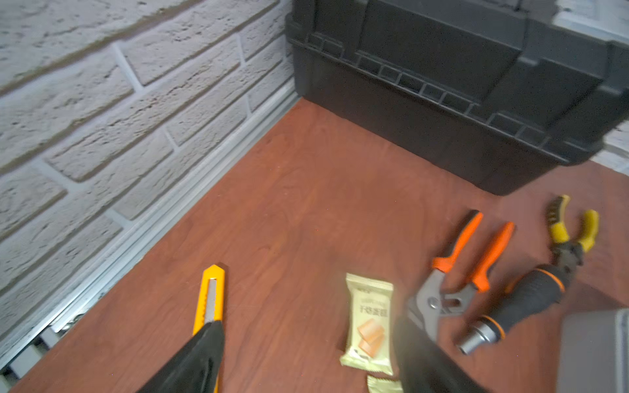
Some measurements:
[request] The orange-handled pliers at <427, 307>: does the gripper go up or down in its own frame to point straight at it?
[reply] Move down.
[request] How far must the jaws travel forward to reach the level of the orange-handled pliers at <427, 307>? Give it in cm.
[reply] Close to 10.5 cm.
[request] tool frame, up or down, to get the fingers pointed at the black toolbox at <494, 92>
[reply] In gripper coordinates, pointing straight at the black toolbox at <494, 92> requires the gripper to move up.
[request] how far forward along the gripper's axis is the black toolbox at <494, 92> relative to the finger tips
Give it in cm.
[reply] 20.4 cm along the approach axis.
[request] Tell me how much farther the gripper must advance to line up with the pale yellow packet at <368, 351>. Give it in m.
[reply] 0.069 m in the pointing direction.
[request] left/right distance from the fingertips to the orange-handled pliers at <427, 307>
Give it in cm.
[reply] 12.9 cm right, roughly.
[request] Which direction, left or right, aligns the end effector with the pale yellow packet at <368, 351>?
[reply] right
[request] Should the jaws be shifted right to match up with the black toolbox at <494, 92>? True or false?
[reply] true
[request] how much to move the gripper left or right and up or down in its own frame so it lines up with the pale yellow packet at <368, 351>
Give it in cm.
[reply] It's 5.7 cm right and 13.5 cm down in the gripper's frame.
